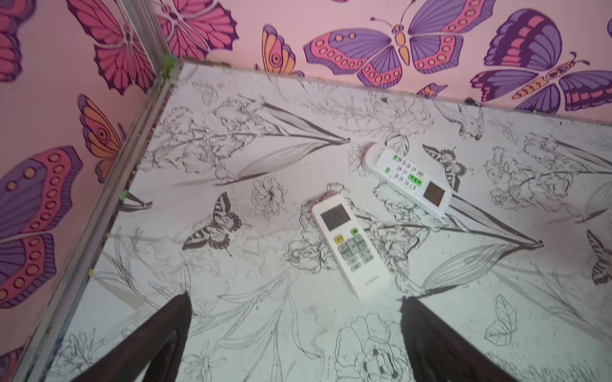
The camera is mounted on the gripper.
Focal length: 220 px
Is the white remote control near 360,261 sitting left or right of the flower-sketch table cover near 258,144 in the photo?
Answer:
Right
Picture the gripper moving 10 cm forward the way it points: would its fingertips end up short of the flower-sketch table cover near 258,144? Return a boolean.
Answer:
True
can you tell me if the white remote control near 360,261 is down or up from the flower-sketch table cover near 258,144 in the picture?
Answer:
Down
